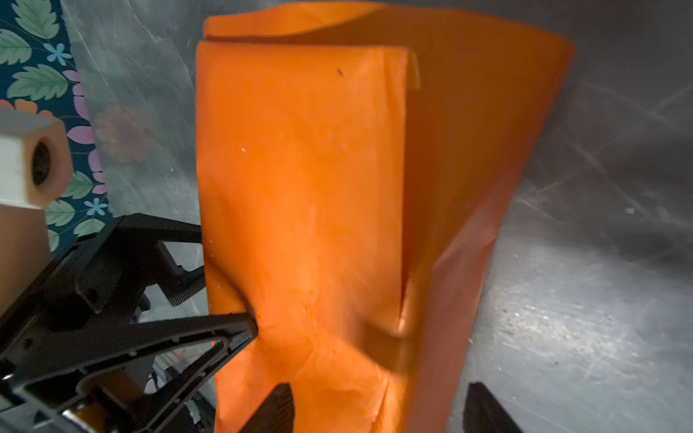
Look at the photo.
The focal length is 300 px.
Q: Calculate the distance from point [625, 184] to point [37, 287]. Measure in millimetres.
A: 261 mm
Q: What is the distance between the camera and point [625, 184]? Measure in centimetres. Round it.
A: 10 cm
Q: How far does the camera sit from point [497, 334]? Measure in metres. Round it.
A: 0.14 m
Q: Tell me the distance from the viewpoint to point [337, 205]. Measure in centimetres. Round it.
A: 10 cm
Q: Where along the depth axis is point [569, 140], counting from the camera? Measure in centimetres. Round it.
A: 11 cm
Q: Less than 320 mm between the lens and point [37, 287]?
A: yes
